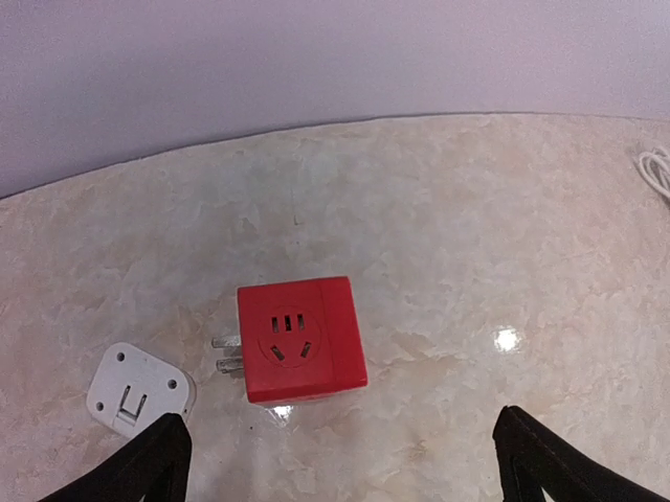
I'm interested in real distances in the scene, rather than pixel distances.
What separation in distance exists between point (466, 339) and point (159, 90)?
11.40 inches

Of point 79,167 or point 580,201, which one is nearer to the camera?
point 79,167

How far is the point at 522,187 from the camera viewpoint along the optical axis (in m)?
0.308

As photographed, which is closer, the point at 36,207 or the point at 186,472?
the point at 186,472

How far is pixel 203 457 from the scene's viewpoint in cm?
19.5

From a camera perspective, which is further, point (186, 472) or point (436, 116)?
point (436, 116)

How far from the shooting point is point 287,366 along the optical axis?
16.9 cm

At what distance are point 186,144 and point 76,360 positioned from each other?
0.201m

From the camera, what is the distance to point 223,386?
21.6cm

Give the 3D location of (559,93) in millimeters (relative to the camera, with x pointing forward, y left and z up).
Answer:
(339, -252, 179)

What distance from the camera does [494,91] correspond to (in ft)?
1.063

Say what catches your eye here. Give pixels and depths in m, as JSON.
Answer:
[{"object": "small white plug", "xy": [136, 389], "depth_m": 0.193}]

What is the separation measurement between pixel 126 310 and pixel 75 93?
0.551ft

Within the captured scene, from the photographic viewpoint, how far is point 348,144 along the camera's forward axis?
1.010ft

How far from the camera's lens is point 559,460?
0.199 ft

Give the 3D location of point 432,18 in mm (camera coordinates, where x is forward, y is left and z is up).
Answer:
(237, -74, 178)

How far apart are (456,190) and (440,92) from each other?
0.099 metres

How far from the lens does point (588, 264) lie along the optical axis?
0.919ft
